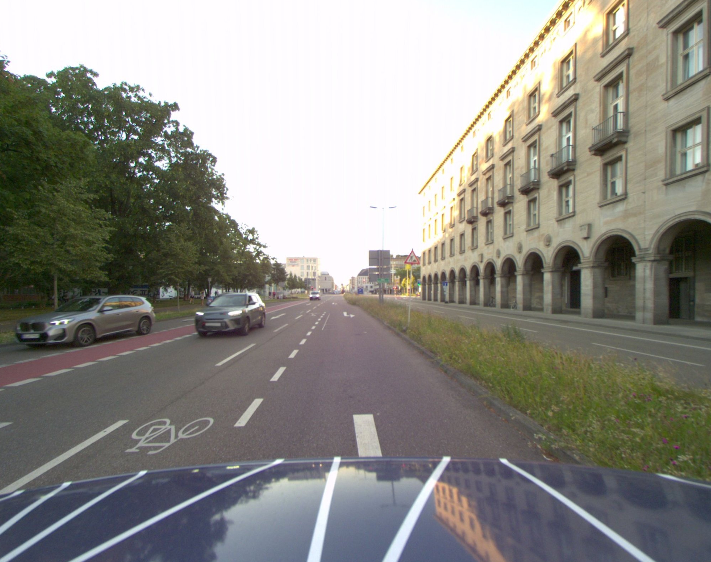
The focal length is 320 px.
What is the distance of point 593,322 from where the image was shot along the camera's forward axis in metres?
18.2

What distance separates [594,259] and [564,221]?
147 inches

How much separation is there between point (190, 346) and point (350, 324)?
743cm

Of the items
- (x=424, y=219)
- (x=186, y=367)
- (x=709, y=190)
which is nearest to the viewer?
(x=186, y=367)

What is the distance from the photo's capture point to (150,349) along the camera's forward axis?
9.41 m

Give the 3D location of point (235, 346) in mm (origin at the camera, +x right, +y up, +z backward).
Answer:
(-3846, -2089, -9905)

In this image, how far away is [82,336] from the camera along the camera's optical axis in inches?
373

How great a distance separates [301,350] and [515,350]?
5530 mm

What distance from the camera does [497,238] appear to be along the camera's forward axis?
31463mm

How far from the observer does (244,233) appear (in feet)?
204

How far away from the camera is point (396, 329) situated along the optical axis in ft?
38.0

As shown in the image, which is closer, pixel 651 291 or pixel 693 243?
pixel 651 291

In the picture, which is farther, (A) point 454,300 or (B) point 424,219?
(B) point 424,219

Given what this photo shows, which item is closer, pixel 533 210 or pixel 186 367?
pixel 186 367

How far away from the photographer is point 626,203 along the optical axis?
17.6 meters

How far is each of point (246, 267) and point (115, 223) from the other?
72.7 feet

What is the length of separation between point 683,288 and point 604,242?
478 centimetres

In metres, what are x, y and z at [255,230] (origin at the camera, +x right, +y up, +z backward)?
(-19.14, 9.38, -60.38)

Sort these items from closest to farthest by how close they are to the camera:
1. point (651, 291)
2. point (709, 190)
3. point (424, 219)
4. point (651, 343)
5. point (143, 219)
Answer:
point (651, 343) → point (709, 190) → point (651, 291) → point (143, 219) → point (424, 219)

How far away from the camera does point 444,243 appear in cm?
4827

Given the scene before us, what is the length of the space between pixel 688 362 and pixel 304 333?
11319mm

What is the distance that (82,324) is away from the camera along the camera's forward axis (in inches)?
373

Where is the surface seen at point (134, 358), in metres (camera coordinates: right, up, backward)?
(-5.93, -2.08, -8.21)
